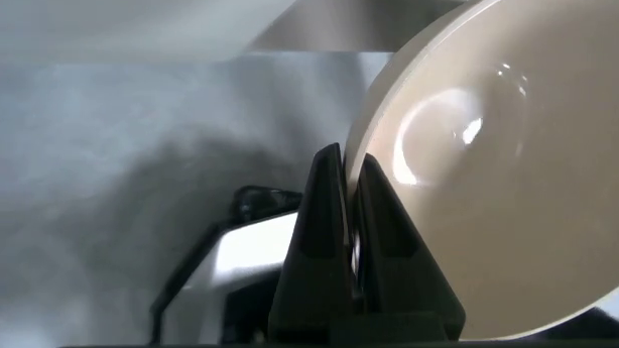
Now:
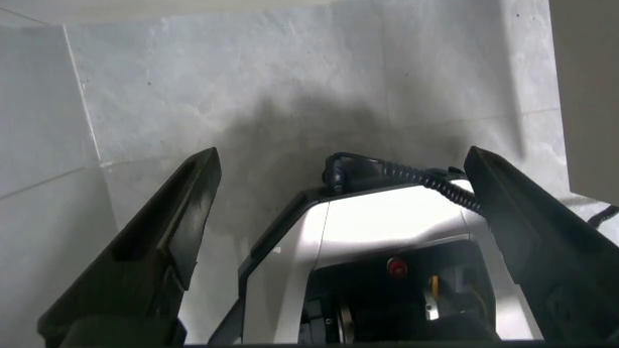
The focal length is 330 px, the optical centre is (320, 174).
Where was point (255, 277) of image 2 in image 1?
[170, 311]
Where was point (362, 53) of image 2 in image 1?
[256, 102]
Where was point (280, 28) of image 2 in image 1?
[181, 78]
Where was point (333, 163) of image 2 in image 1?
[241, 195]
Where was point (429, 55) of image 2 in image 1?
[312, 104]
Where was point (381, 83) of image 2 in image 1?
[274, 126]
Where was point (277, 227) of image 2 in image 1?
[192, 258]
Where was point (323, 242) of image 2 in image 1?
[235, 266]
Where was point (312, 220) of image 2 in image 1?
[225, 246]
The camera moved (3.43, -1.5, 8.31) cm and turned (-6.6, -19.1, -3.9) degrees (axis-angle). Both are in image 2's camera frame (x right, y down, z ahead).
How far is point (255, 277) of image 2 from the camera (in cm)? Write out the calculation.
In image 1: (170, 311)
Lens distortion: small
Without the rotation = (170, 311) rotated by (6.6, 19.1, 3.9) degrees = (286, 253)
Parallax in x = 286 - 255 = 31 px
Pixels from centre = 286 - 320 = -34 px
Depth = (focal length × move right - pixels from centre × move ahead) / parallax = (330 × 3.43 - (-34) × 8.31) / 31 = (1131.9 - (-282.54)) / 31 = 1414.44 / 31 = 45.6 cm
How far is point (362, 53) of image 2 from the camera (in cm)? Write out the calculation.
In image 1: (256, 102)
Lens distortion: small
Without the rotation = (256, 102) rotated by (6.6, 19.1, 3.9) degrees = (373, 61)
Parallax in x = 373 - 362 = 11 px
Pixels from centre = 373 - 320 = 53 px
Depth = (focal length × move right - pixels from centre × move ahead) / parallax = (330 × 3.43 - 53 × 8.31) / 11 = (1131.9 - 440.43) / 11 = 691.47 / 11 = 62.9 cm
